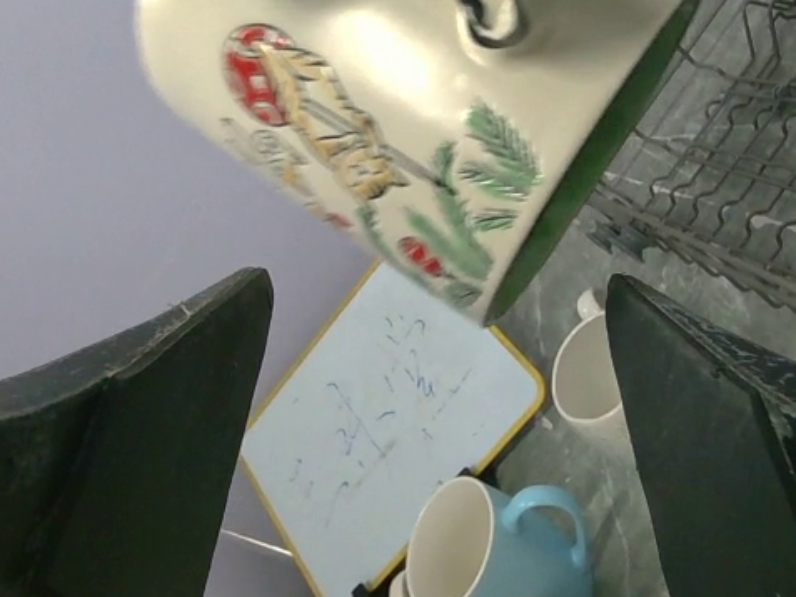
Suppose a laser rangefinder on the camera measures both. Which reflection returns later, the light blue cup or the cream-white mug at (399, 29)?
the light blue cup
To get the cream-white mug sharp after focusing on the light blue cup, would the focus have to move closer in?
yes
